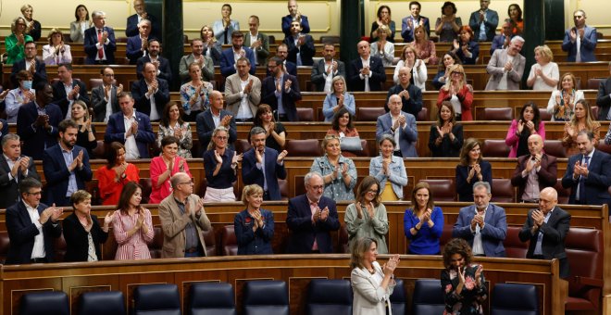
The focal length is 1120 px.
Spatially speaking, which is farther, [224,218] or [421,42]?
[421,42]

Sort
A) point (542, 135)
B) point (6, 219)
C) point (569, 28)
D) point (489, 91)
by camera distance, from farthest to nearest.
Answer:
point (569, 28), point (489, 91), point (542, 135), point (6, 219)

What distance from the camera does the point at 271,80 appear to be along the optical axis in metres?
11.1

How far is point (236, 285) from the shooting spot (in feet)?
26.2

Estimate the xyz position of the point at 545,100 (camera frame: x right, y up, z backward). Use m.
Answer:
(2.47, 0.59, -11.56)

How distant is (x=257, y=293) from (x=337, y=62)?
180 inches

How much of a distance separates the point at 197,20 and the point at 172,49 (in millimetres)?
3657

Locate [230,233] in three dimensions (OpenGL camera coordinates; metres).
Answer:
(-0.57, -0.59, -8.66)

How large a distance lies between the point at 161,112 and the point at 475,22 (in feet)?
16.6

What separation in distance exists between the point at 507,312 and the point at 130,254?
269 cm

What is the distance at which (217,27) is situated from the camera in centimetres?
1378

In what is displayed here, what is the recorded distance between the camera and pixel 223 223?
8.75 meters

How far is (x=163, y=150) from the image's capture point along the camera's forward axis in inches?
358

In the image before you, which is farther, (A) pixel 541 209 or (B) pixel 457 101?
(B) pixel 457 101

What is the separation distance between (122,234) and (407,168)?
2.90 metres

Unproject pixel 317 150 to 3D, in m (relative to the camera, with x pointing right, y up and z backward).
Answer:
(0.11, 0.06, -10.47)

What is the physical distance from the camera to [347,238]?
872 cm

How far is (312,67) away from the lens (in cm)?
1228

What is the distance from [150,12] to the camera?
14.9m

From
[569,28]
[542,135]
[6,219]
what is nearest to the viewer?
[6,219]

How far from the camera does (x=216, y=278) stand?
795 cm

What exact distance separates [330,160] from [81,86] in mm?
3066

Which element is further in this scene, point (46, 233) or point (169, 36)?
point (169, 36)
